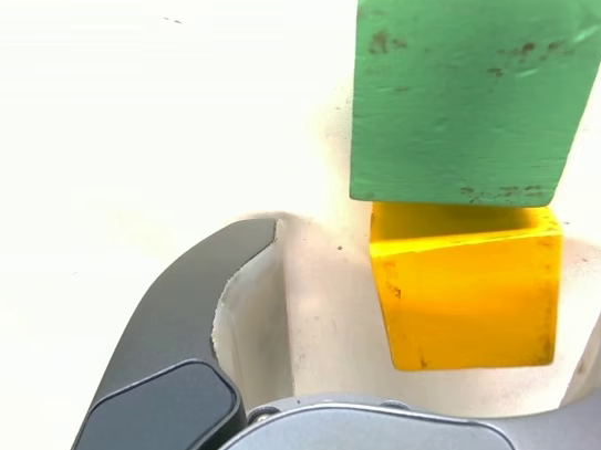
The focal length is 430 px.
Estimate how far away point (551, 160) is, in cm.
8.0
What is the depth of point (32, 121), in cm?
14.3
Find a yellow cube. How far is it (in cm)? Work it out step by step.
Location: (466, 274)
Opposite edges: (376, 285), (557, 291)
Apparent size = √((557 - 376)² + (291 - 285)²) = 181 px
Physical size ≈ 4.0 cm
Distance from the camera = focal length × physical size / apparent size = 430 × 4.0 / 181 = 9.5 cm
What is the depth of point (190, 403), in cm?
6.8
